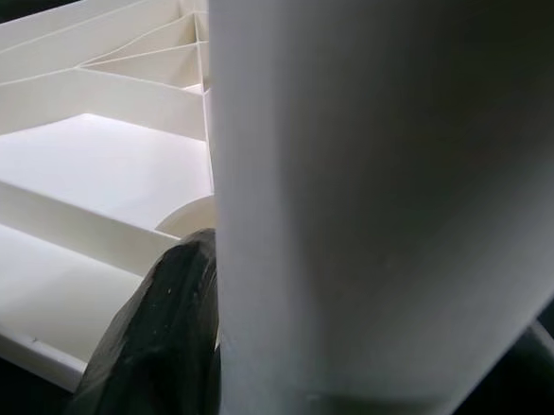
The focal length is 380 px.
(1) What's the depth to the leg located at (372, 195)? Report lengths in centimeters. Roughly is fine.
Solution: The scene depth at the leg located at (372, 195) is 6 centimeters.
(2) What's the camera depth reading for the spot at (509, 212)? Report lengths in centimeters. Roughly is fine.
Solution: The estimated depth of the spot at (509, 212) from the camera is 6 centimeters.
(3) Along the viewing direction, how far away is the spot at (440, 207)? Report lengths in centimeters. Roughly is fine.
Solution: From where the picture was taken, the spot at (440, 207) is about 6 centimeters away.
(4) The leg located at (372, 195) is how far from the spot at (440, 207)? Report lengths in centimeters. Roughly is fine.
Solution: The leg located at (372, 195) lies at a distance from the spot at (440, 207) of about 1 centimeter.
